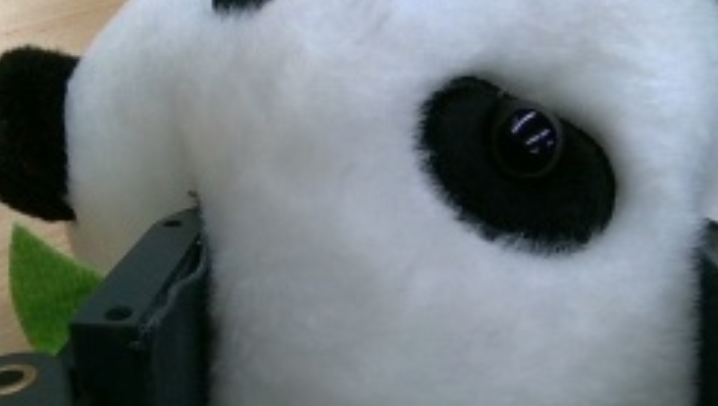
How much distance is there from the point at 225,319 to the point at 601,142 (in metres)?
0.052

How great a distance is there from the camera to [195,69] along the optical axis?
0.092 meters

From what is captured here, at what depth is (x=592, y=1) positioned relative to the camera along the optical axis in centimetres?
8.9

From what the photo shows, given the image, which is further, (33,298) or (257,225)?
(33,298)

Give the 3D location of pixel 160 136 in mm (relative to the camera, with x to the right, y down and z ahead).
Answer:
(-29, -10, 94)

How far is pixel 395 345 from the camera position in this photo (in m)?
0.082

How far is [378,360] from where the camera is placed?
0.080m

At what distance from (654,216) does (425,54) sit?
3.6 centimetres

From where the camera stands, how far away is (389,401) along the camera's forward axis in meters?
0.078

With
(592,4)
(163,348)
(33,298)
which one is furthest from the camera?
(33,298)

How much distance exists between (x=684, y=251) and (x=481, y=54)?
0.116ft

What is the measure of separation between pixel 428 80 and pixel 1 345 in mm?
114

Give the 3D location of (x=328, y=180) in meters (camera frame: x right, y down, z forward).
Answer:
(-0.004, -0.003, 0.085)

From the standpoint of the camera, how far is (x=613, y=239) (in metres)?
0.075

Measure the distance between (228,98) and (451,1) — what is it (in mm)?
34

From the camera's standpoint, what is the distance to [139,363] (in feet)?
0.216

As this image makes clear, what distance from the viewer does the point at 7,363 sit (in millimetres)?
69

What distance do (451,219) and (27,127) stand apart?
0.070 metres

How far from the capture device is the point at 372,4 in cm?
9.1

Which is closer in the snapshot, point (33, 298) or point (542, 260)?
point (542, 260)

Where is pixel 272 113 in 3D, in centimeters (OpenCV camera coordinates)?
(-1.2, -1.2, 9.1)

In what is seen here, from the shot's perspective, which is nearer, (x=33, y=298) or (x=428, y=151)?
(x=428, y=151)

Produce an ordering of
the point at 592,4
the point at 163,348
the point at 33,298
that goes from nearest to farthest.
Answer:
the point at 163,348
the point at 592,4
the point at 33,298
